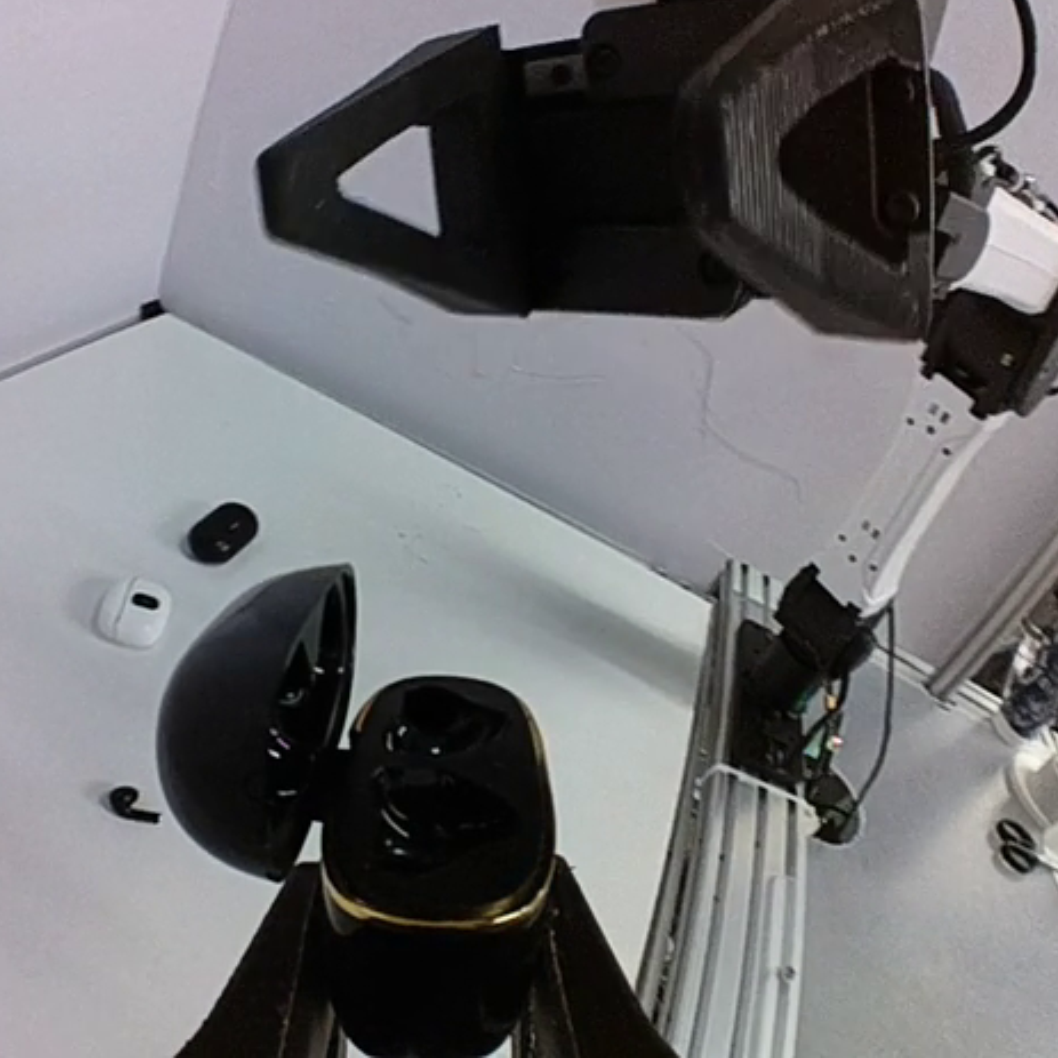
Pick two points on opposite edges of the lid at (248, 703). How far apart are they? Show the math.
True size ≈ 2.1 cm
Endpoints: (171, 679), (341, 732)
Apparent size = √((341 - 171)² + (732 - 679)²) = 178 px
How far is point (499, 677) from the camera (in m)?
0.585
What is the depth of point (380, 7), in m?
0.681
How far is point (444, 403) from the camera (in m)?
0.842
